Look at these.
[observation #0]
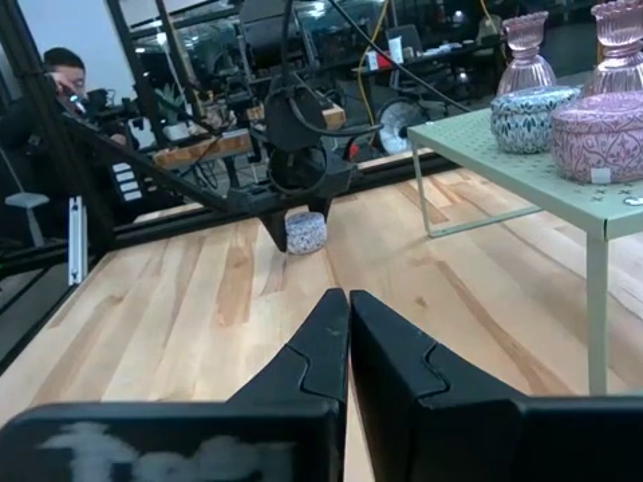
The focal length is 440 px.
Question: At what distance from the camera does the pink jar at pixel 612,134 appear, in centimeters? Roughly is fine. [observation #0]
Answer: 23

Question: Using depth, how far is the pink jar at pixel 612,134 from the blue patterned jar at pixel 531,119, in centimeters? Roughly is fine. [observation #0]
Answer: 8

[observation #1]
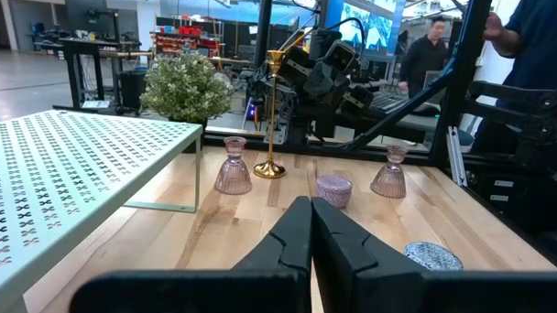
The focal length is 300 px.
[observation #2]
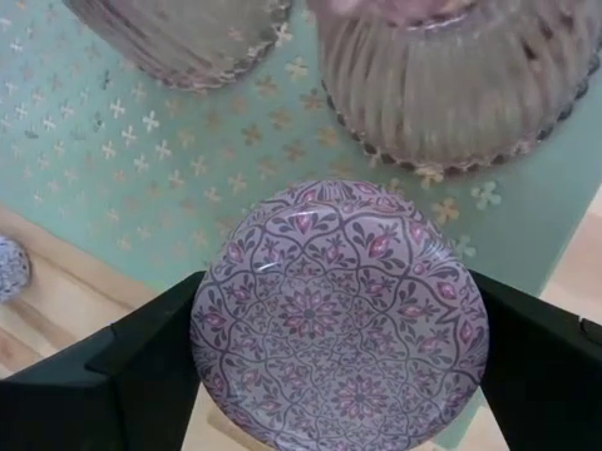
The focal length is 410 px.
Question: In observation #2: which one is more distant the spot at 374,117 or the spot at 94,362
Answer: spot at 374,117

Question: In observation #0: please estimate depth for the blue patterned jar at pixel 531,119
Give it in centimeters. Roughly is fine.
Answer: 31

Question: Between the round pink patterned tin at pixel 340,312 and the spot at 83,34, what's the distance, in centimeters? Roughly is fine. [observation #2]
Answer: 14

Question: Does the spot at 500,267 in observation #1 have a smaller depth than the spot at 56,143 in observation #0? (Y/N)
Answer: Y

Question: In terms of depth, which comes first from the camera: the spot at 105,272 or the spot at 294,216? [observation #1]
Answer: spot at 294,216

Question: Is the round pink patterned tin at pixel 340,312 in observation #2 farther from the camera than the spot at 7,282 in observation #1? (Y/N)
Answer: N

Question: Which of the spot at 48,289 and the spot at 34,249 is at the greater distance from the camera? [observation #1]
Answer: spot at 48,289

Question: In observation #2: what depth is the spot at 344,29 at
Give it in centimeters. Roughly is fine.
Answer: 11

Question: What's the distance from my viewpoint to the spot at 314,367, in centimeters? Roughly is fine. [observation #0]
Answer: 7

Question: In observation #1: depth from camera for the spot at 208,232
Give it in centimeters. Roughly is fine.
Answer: 40

